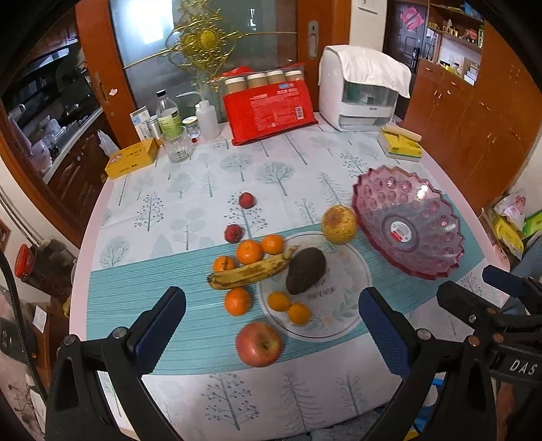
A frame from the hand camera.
Which sits further from the lens, the worktop at (x=236, y=389) or the flat plate at (x=342, y=322)?
The flat plate
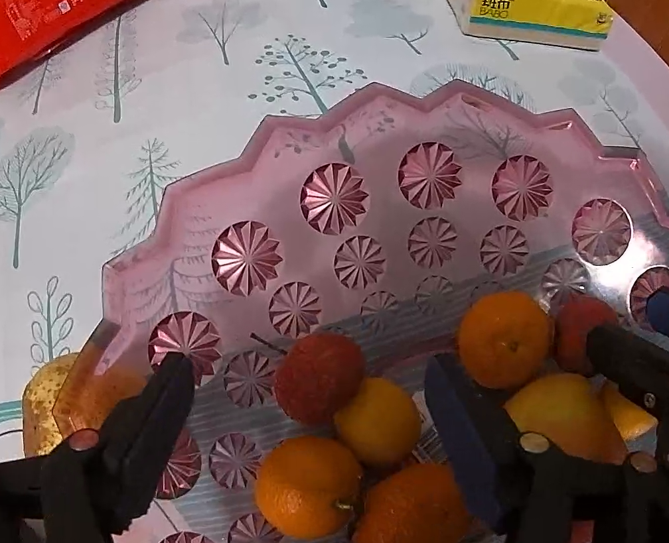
Which sits further from the lens, the surface at (x=99, y=350) or the bumpy red fruit at (x=318, y=378)?
The bumpy red fruit at (x=318, y=378)
